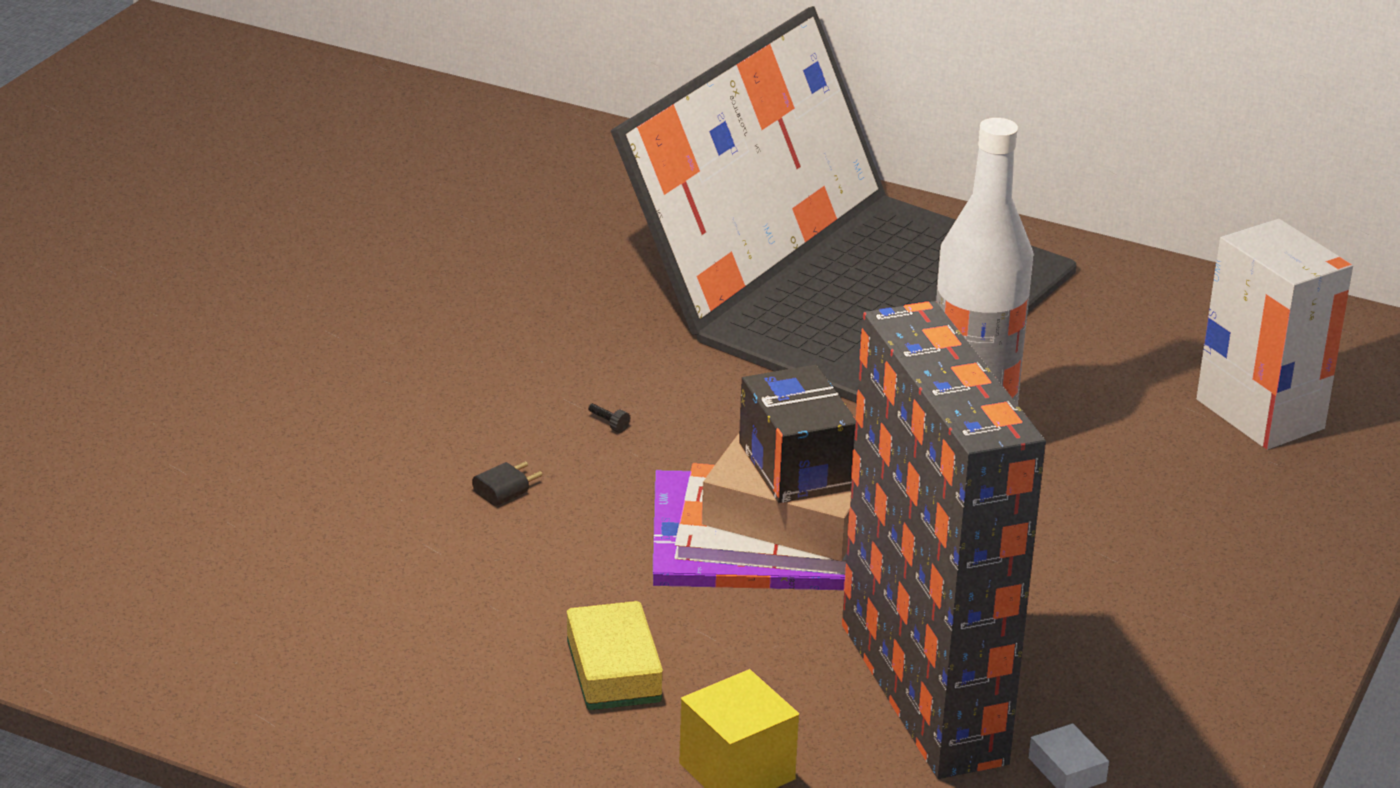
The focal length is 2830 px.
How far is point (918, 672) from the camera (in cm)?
205.0
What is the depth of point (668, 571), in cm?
223.1
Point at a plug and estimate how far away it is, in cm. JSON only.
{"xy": [502, 483], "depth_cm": 231.8}
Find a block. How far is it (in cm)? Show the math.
Position in the image: (1068, 758)
Edge pixels: (1048, 778), (1088, 740)
Size in the image = √((1088 - 1048)² + (778 - 740)²) = 55 px
True size ≈ 4.2 cm
Distance from the camera = focal length · true size / size in the image = 2830 · 4.2 / 55 = 216.1 cm
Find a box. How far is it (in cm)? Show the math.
Position in the image: (940, 536)
Edge pixels: (928, 762), (957, 328)
Size in the image = √((957 - 928)² + (762 - 328)²) = 435 px
True size ≈ 31.8 cm
Distance from the camera = focal length · true size / size in the image = 2830 · 31.8 / 435 = 206.9 cm
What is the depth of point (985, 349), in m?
2.33
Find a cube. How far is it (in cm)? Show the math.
Position in the image: (738, 735)
Edge pixels: (680, 729), (797, 729)
Size in the image = 797 - 680 = 117 px
True size ≈ 8.5 cm
Distance from the camera = focal length · true size / size in the image = 2830 · 8.5 / 117 = 205.6 cm
